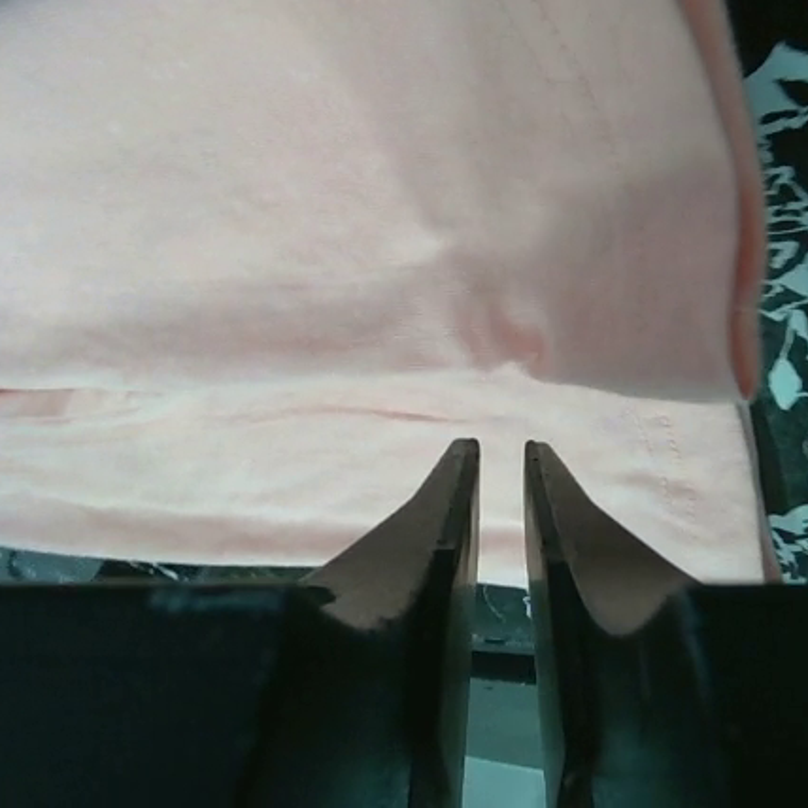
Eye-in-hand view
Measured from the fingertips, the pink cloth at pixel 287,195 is 77 millimeters away.
